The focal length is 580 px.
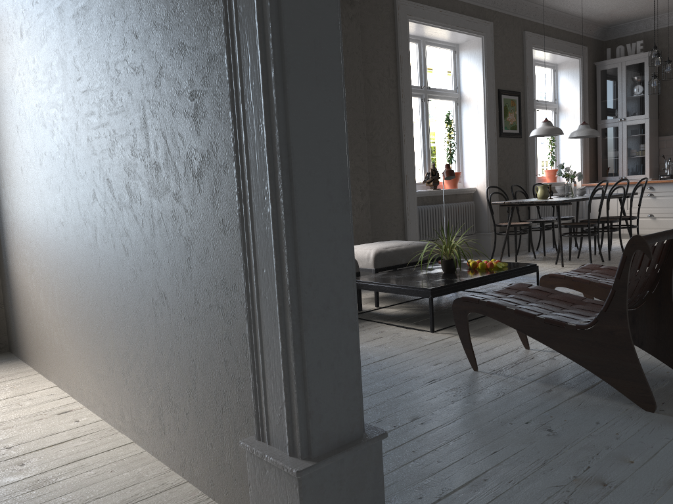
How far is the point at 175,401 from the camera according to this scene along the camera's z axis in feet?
6.49

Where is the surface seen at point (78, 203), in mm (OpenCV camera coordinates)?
(-1215, -210, 2499)

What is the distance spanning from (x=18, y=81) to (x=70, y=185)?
2.90 feet

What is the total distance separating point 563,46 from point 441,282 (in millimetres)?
6120

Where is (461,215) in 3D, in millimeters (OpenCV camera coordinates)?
(1280, -470, 7498)

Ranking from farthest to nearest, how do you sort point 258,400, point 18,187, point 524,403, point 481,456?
point 18,187 > point 524,403 > point 481,456 > point 258,400

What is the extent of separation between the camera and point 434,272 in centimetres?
449

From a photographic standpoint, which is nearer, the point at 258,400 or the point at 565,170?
the point at 258,400

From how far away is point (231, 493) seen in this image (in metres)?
1.75

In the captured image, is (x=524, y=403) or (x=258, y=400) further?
(x=524, y=403)

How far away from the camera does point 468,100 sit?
7.54 meters

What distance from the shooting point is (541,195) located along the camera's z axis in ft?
22.3

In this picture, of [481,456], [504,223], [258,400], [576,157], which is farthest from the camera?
[576,157]

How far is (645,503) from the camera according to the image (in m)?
1.69

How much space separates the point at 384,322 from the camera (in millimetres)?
4169

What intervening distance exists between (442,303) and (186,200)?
3258 mm

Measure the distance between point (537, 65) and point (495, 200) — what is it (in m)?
2.73

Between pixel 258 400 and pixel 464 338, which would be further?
pixel 464 338

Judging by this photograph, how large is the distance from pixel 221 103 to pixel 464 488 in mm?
1366

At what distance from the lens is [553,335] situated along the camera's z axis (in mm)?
2624

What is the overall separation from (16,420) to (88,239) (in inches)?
36.9

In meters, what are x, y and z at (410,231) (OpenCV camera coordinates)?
(0.55, -0.22, 6.50)

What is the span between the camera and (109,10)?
202 cm
